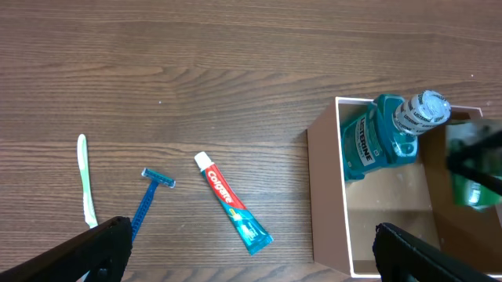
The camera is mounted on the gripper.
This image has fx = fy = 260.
<question>Which side should the gripper move toward to decrease its distance from the green-and-white toothbrush at (89, 215)?</question>
<answer>Left.</answer>
<question>Given the red-and-teal toothpaste tube at (256, 238), is the blue razor at (158, 178) left or right of it in the image?</question>
<answer>Left.</answer>
<question>Would moving right or moving left take the gripper toward the bottle at (380, 134)?</question>
<answer>Right.</answer>
<question>Down or up in the picture: which way must the green-and-white toothbrush at (89, 215) go to end up at the bottle at (380, 134)?</question>
<answer>Up.</answer>
<question>For the red-and-teal toothpaste tube at (256, 238) to reach the bottle at (380, 134), which vertical direction in the image does it need to move?</question>
<answer>Up.</answer>
